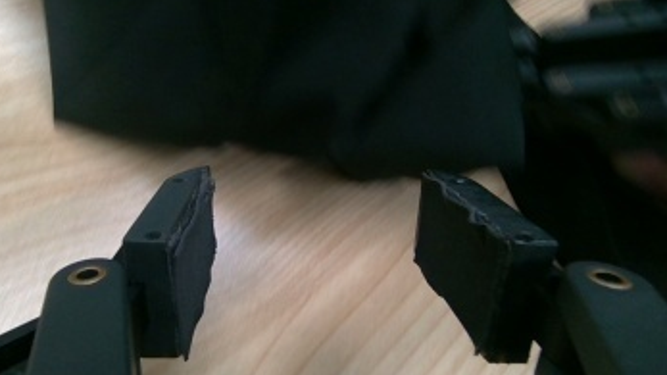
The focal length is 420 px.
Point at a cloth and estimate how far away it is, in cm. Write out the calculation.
Location: (281, 62)
Edges: (52, 71), (516, 71)
Apparent size = 516 - 52 = 464 px
Physical size ≈ 15.8 cm
Distance from the camera = focal length · physical size / apparent size = 420 · 15.8 / 464 = 14.3 cm
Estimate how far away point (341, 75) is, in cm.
13.5
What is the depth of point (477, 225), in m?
0.08
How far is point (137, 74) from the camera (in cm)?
13.8
